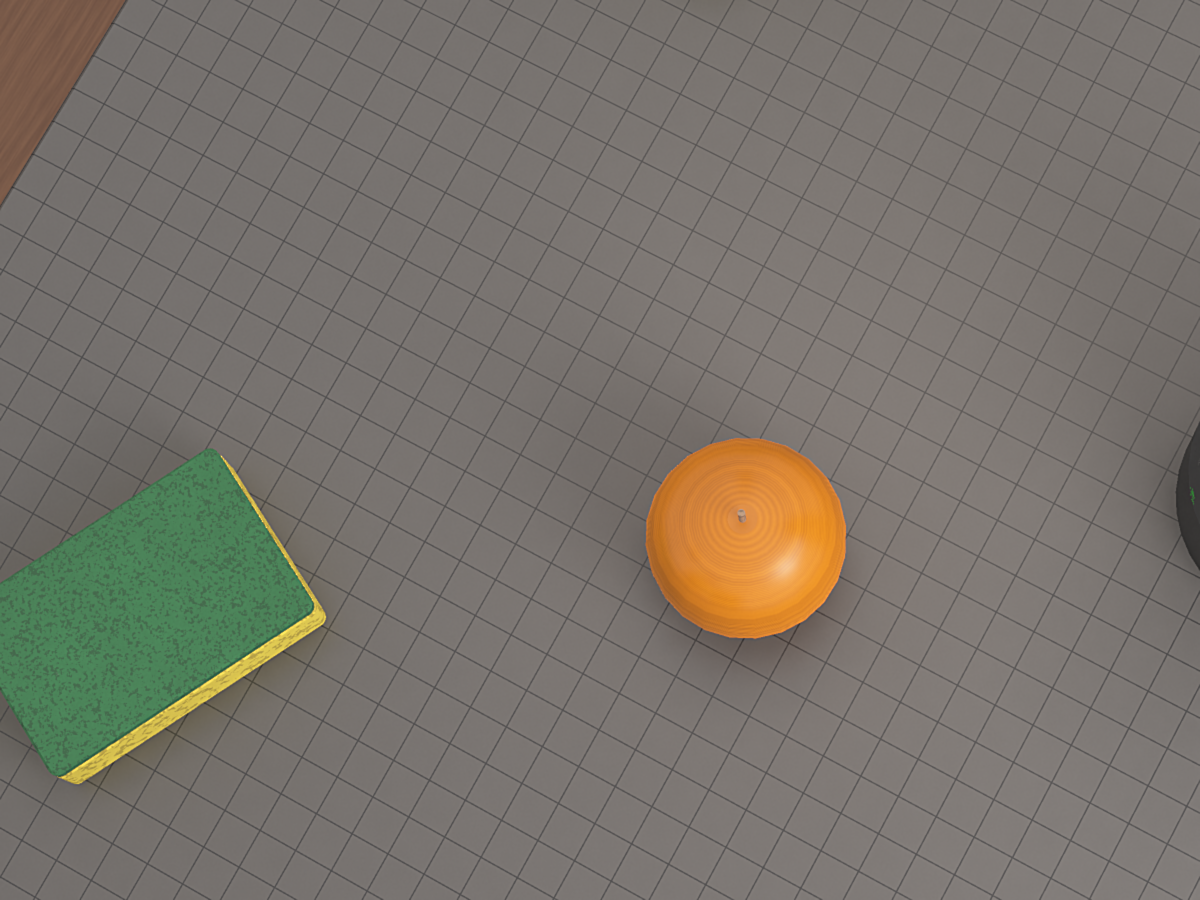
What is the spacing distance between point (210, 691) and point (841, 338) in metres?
0.255

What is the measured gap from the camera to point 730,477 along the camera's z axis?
37.36 inches

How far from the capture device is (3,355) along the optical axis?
3.427 ft

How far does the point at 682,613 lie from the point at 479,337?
0.443ft

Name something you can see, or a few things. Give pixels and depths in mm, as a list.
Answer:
- sponge [146, 617]: 988 mm

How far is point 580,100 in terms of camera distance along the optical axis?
1.048 m

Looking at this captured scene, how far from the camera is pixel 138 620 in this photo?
3.241 feet

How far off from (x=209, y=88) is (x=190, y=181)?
3.6cm

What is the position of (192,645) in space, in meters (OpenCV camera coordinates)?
(-0.140, 0.067, 0.984)

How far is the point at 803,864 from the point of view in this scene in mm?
978

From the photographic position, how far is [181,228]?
1050 millimetres

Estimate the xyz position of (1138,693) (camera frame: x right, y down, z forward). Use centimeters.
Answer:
(18.4, 8.3, 98.1)

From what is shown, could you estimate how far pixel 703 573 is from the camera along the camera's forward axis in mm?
946

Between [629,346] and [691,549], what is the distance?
10.7 centimetres

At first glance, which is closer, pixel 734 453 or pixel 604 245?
pixel 734 453

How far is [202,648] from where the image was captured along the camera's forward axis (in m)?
0.984
